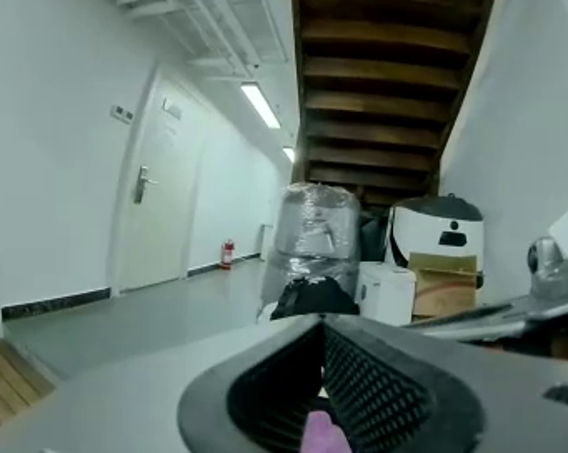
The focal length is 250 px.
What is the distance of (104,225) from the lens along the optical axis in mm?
1821

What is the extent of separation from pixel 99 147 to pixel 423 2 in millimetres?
2403

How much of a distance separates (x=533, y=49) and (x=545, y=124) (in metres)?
0.442

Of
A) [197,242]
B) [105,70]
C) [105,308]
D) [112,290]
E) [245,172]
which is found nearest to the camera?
[105,70]

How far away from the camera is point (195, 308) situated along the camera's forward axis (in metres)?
2.177

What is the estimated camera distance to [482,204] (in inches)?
54.10

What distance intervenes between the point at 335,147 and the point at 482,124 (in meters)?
1.266

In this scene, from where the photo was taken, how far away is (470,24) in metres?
1.003

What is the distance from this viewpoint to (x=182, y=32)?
1918mm

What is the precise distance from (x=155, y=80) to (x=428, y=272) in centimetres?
253.7

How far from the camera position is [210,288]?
9.107 feet

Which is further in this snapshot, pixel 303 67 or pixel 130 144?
pixel 130 144

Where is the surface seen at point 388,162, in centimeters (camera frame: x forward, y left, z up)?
(209.0, -94.9, 57.6)

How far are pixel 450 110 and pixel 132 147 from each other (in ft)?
8.539

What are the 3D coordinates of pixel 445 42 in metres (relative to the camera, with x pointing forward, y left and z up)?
(1.139, -1.017, 1.176)

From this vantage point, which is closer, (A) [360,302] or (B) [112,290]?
(A) [360,302]

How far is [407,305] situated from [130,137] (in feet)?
7.547

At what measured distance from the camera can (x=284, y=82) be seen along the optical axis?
8.919ft

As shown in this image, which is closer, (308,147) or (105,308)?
(105,308)

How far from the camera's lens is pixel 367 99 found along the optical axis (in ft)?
5.566

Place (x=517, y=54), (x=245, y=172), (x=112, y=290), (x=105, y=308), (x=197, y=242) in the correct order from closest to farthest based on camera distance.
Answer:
(x=517, y=54) < (x=105, y=308) < (x=112, y=290) < (x=197, y=242) < (x=245, y=172)

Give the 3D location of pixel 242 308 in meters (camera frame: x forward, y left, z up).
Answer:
(2.361, 0.398, -0.778)

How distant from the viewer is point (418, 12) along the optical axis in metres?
1.064
